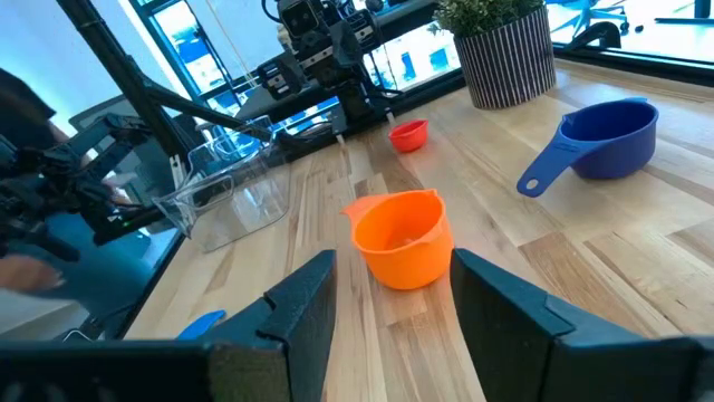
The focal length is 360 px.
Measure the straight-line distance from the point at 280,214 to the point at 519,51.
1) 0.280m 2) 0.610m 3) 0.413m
3

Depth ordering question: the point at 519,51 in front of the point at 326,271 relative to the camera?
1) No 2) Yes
1

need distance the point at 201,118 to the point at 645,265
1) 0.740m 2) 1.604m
1

